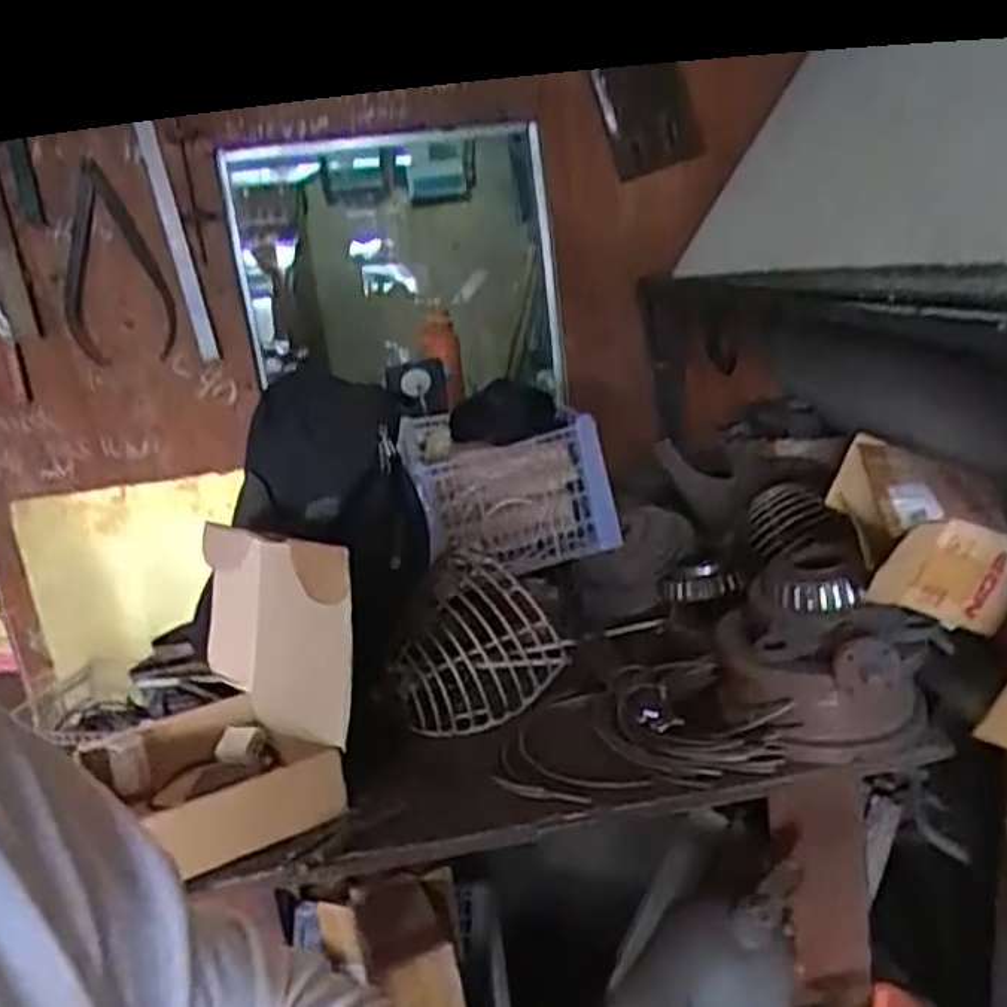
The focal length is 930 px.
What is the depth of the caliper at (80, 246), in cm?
166.0
